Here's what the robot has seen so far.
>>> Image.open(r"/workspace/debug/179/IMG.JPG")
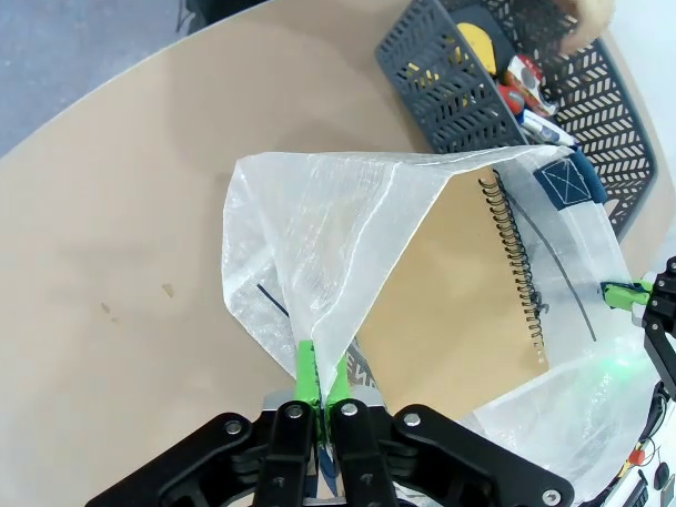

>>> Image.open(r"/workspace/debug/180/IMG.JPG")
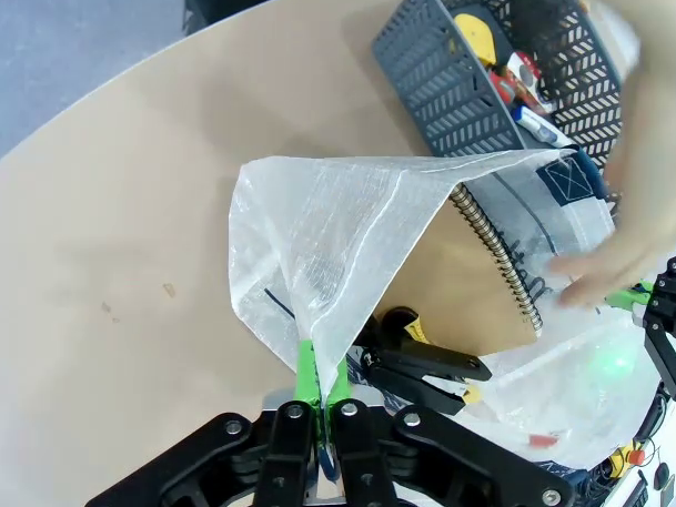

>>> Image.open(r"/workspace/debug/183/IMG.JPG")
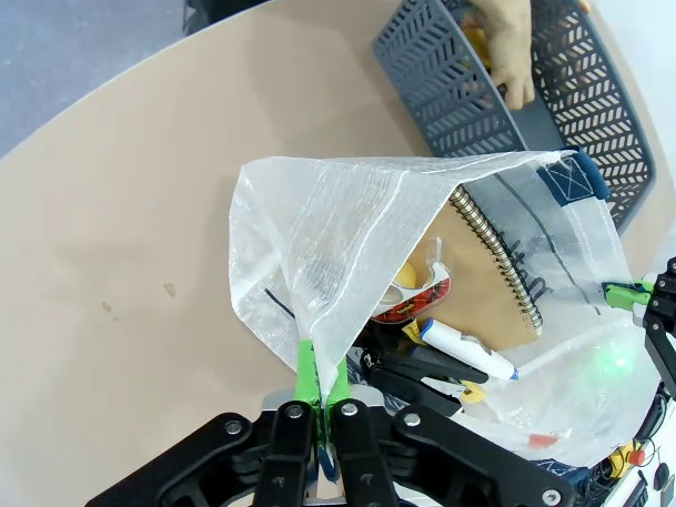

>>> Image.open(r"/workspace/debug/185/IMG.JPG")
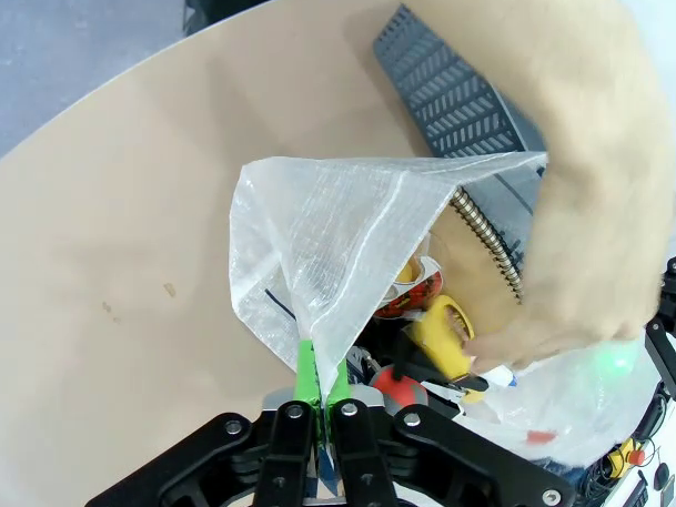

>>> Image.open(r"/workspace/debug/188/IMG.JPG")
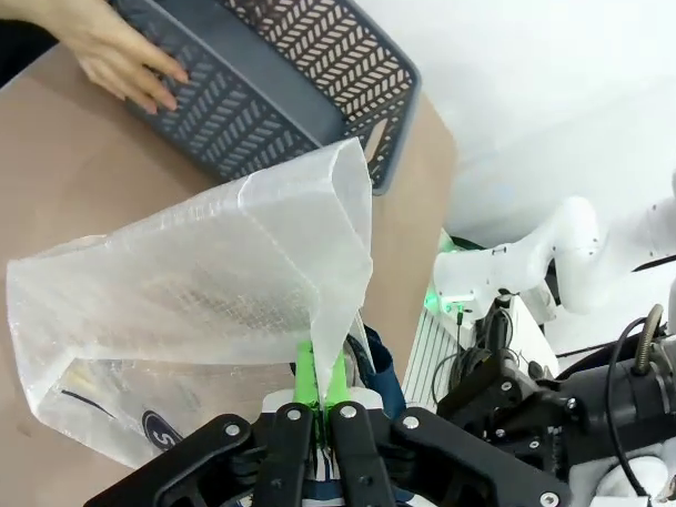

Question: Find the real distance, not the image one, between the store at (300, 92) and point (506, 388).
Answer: 462 millimetres

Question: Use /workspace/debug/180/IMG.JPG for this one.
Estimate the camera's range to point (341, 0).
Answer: 375 millimetres

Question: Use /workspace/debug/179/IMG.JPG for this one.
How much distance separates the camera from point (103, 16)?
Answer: 1042 millimetres

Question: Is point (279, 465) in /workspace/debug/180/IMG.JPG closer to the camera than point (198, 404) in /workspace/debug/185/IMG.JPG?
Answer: Yep

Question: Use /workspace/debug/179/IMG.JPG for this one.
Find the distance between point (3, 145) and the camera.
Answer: 948 millimetres

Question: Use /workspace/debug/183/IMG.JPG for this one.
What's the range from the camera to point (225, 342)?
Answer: 339 millimetres

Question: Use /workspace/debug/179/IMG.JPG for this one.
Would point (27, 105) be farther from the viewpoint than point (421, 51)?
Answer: Yep

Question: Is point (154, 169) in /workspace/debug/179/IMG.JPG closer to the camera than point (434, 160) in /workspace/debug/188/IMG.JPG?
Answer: Yep

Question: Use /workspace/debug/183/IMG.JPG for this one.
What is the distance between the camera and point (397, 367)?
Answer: 312 millimetres

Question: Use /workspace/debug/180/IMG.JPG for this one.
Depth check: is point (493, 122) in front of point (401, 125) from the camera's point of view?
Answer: Yep

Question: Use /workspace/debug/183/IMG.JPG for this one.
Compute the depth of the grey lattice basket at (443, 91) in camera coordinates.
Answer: 330 millimetres

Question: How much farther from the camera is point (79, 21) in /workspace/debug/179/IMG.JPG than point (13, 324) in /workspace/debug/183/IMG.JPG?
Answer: 741 millimetres

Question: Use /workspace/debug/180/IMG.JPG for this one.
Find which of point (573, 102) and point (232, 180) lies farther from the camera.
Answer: Point (573, 102)

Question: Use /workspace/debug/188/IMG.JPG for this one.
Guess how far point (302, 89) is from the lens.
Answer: 523 millimetres

